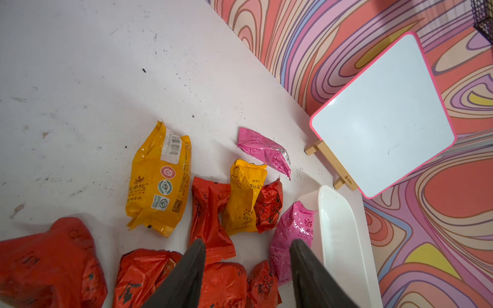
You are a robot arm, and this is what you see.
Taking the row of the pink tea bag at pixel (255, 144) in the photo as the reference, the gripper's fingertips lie below it.
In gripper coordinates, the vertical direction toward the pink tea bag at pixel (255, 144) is down.
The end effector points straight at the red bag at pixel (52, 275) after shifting 12.5 centimeters to the left and 2.8 centimeters down.
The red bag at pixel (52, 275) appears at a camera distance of 11.0 centimeters.
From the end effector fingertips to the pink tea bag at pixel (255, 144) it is 21.5 centimeters.
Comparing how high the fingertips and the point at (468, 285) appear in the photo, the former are higher.
